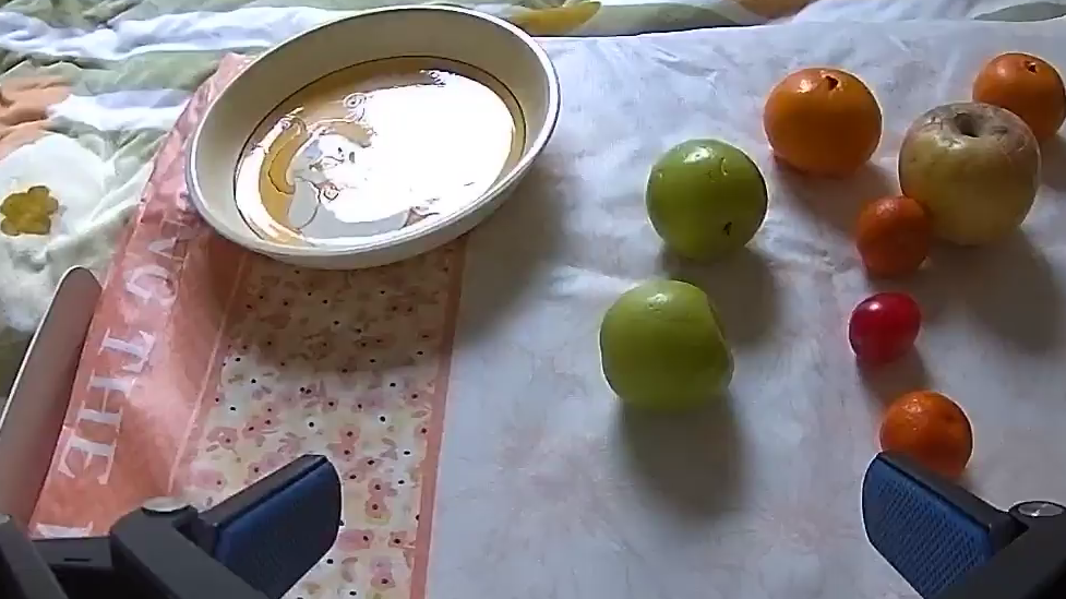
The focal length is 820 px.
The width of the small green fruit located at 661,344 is 47 millimetres.
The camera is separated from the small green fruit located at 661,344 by 298 millimetres.
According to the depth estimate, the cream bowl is 452 millimetres from the camera.
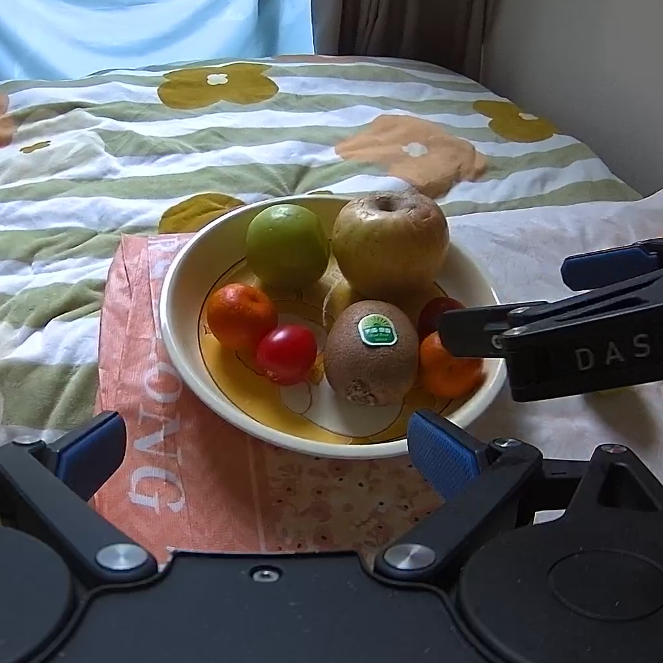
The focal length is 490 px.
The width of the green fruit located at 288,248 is 49 millimetres.
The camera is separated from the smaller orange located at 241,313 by 252 millimetres.
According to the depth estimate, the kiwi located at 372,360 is 227 millimetres from the camera.
